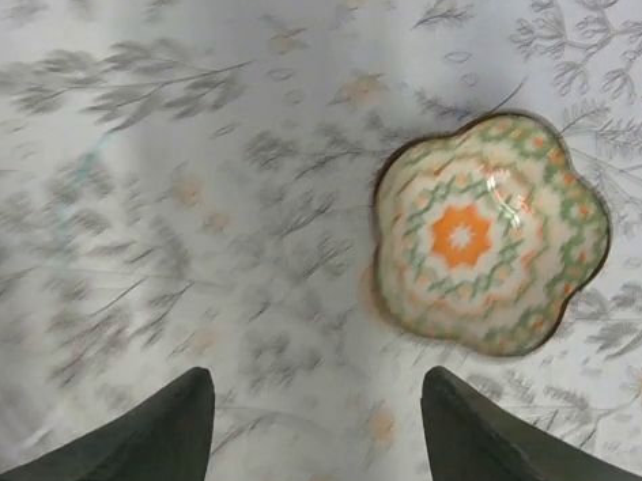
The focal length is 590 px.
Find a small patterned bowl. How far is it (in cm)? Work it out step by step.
Position in the image: (493, 222)
Opposite edges: (489, 355), (494, 116)
Apparent size = √((494 − 489)² + (355 − 116)²) = 239 px
Real size ≈ 10.3 cm
Distance from the camera = focal length × real size ÷ apparent size = 590 × 10.3 ÷ 239 = 25.4 cm
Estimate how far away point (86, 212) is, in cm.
25.6
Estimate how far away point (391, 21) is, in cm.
25.6
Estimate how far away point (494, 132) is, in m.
0.25
